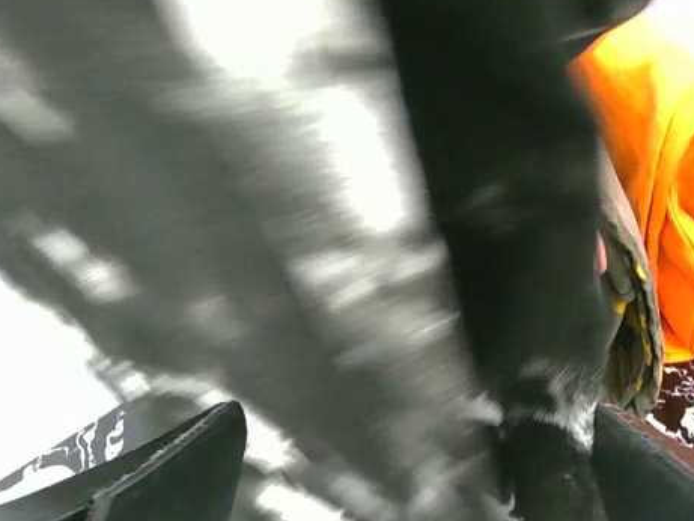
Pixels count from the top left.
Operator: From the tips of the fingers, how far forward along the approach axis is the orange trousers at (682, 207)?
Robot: 27.3 cm
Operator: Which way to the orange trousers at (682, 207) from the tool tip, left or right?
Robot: right
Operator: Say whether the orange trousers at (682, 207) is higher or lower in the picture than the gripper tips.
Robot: higher
